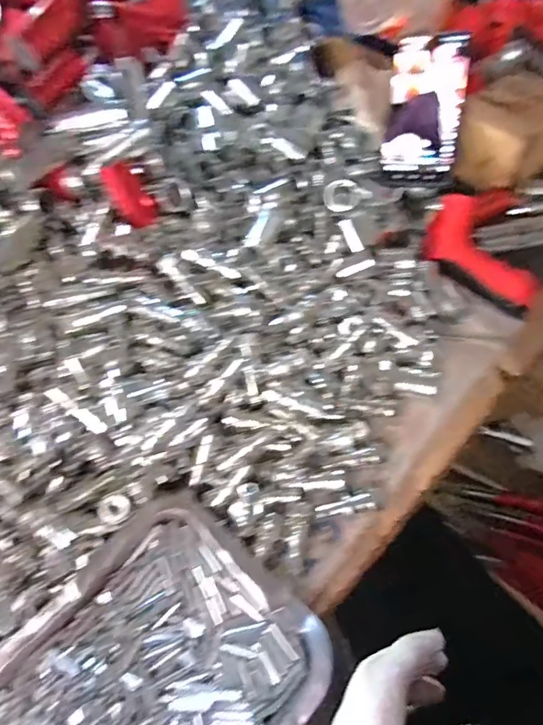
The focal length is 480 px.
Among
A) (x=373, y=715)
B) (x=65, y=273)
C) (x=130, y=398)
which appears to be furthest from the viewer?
(x=65, y=273)

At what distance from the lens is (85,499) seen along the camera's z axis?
37.7cm

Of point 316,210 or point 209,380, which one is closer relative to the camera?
point 209,380

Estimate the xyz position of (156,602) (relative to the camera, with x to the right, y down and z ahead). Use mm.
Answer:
(-86, 180, 361)

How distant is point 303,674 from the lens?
0.325 metres

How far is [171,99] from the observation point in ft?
1.535

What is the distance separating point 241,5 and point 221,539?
0.578m

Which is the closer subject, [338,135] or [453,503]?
[338,135]

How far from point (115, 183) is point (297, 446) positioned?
0.280 m

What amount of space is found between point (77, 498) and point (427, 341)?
319 mm

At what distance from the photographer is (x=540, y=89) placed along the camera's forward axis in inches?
19.50

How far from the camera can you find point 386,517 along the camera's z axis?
39.0 cm

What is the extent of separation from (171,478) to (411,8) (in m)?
0.506

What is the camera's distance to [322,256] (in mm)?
472

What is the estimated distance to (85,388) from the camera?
373 mm

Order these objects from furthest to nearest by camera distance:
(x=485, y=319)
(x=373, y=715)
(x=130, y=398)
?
(x=485, y=319), (x=130, y=398), (x=373, y=715)

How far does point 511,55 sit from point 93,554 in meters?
0.618

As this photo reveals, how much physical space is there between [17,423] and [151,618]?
17.7 cm

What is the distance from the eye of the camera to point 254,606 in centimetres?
35.3

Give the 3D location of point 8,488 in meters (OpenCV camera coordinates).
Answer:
(-0.195, 0.093, 0.355)

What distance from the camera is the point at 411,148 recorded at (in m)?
0.499

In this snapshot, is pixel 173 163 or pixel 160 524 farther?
pixel 173 163

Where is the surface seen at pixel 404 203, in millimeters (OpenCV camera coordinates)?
(146, -174, 519)
